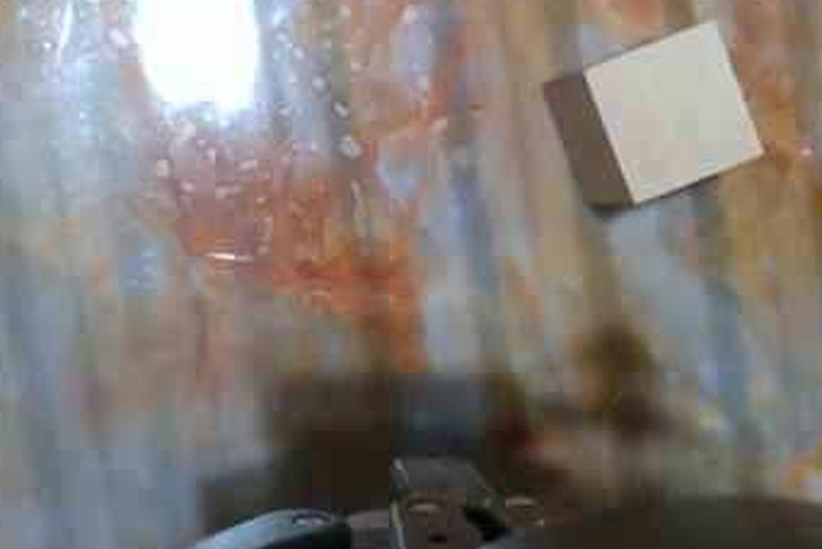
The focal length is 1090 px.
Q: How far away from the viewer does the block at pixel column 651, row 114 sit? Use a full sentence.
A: The z-distance from the camera to the block at pixel column 651, row 114 is 37.9cm.
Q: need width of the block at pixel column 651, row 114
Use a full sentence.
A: In reality, the block at pixel column 651, row 114 is 6.2cm wide.
